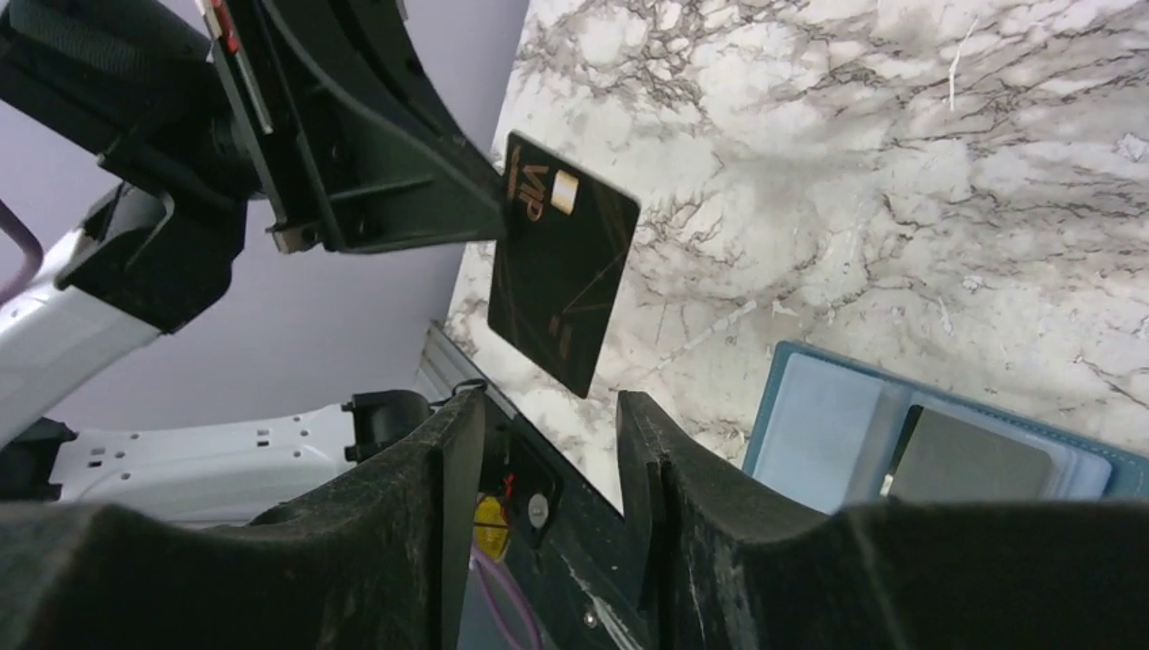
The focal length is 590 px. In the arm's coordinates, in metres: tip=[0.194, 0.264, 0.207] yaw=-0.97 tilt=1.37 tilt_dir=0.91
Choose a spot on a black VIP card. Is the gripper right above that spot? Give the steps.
Black VIP card: at (560, 257)
Where the gripper would land: (914, 447)
Offset right in the picture ~ -0.024 m
Offset up in the picture ~ 0.054 m
Picture right, in the arm's axes = (cos(yaw), sin(yaw)) = (cos(-0.97), sin(-0.97)) = (0.565, -0.825)
Picture up, in the arm's axes = (-sin(yaw), cos(yaw)) = (0.825, 0.565)
Move = offset right * picture right + offset up * picture up = -0.024 * (0.565, -0.825) + 0.054 * (0.825, 0.565) = (0.031, 0.050) m
Goal = tip + move = (0.194, 0.264) + (0.031, 0.050) = (0.225, 0.314) m
Length of the move = sqrt(0.031**2 + 0.050**2) = 0.059 m
Lined up (within 0.02 m)? 0.059 >= 0.02, so no
